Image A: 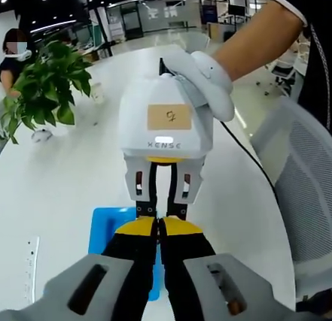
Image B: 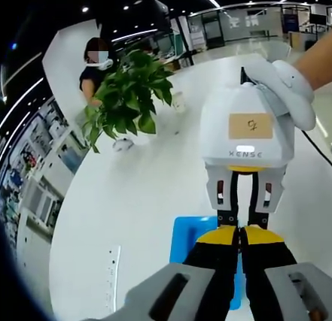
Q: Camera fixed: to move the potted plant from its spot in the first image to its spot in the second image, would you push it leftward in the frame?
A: No.
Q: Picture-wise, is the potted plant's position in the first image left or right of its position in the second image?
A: Left.
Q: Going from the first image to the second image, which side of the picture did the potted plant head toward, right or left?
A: Right.
